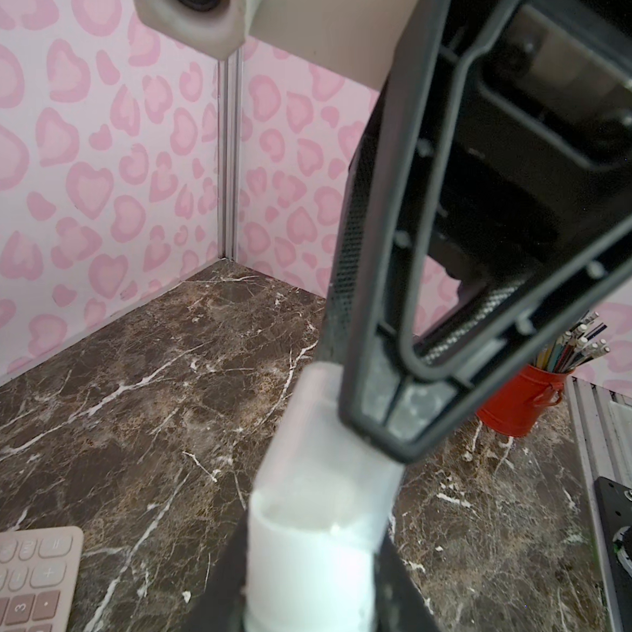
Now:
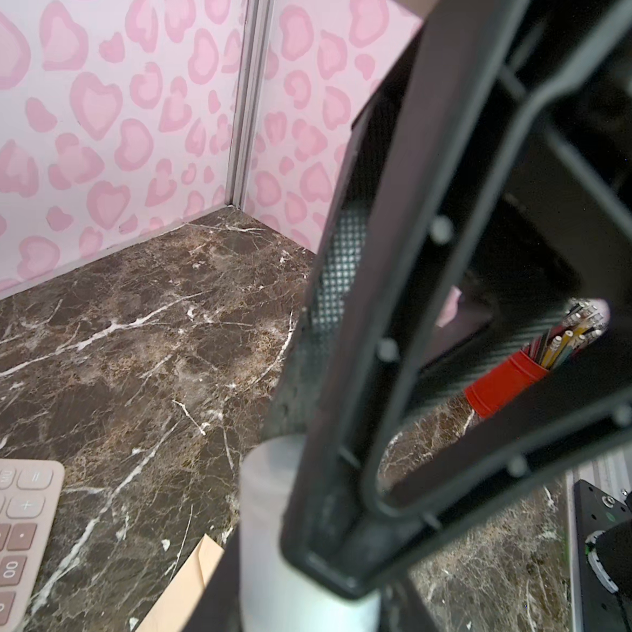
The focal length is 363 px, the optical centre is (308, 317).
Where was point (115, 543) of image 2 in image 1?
[136, 601]
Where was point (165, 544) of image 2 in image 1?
[186, 596]
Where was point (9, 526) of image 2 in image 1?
[33, 596]
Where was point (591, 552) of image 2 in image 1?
[619, 550]
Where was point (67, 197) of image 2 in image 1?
[69, 274]
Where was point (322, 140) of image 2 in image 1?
[301, 186]
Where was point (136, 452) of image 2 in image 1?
[151, 507]
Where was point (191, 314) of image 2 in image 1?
[194, 366]
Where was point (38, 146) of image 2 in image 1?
[41, 233]
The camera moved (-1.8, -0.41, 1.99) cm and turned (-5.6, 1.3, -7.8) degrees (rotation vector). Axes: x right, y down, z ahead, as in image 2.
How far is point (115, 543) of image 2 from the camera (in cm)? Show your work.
Same point in image 1: (136, 601)
Lens distortion: small, but non-square pixels can throw off triangulation
Estimated depth ~ 30.4 cm
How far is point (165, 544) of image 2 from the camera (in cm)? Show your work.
Same point in image 1: (186, 596)
Lens distortion: small, but non-square pixels can throw off triangulation
Estimated depth ~ 31.2 cm
